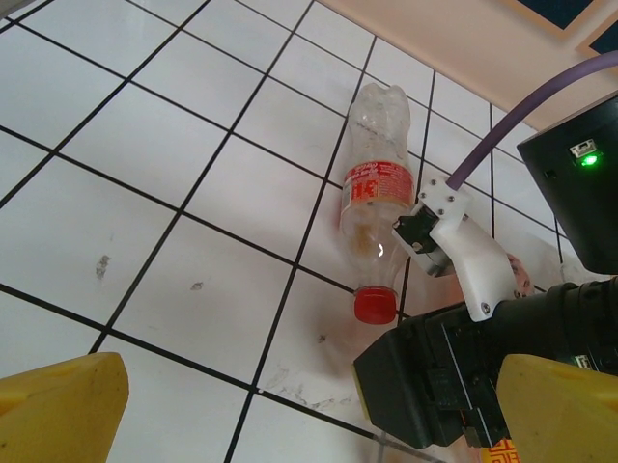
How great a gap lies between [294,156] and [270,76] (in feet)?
0.360

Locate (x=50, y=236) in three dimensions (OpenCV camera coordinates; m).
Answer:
(-0.169, 0.002, 0.250)

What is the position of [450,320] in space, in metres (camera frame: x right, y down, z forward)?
(0.068, 0.041, 0.180)

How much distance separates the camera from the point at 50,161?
0.900 ft

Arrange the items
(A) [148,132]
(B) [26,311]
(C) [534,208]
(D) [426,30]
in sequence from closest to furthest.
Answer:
(B) [26,311]
(A) [148,132]
(C) [534,208]
(D) [426,30]

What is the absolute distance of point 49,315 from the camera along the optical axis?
228mm

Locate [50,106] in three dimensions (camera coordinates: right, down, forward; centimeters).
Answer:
(-20.0, -9.9, 29.5)

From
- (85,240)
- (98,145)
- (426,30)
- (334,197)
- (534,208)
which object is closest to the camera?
(85,240)

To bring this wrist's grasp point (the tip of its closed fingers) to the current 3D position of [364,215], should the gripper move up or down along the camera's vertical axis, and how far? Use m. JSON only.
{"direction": "up", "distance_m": 0.048}

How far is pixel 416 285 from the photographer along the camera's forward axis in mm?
345

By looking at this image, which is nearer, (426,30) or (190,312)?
(190,312)

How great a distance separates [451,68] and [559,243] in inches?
11.82

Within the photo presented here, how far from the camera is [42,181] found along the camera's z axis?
265 millimetres

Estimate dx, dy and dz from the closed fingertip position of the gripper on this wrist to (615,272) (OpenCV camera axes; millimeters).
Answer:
(112, -20, 45)

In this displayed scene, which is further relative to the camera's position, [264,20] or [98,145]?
[264,20]

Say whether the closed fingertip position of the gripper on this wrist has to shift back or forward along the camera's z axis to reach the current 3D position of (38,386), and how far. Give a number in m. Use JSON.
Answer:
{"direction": "back", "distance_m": 0.021}

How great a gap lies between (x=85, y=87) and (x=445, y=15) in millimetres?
474

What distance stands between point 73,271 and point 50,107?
5.59 inches

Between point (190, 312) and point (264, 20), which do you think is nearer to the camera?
point (190, 312)

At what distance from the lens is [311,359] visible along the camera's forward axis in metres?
0.275

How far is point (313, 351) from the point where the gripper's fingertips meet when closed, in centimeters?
19.2

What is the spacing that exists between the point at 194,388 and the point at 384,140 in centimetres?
30.4

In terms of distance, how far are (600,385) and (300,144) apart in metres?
0.333

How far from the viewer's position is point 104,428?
8.6cm

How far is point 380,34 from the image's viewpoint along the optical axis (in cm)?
55.0

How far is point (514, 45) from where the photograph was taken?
53.8 cm

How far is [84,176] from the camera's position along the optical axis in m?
0.278
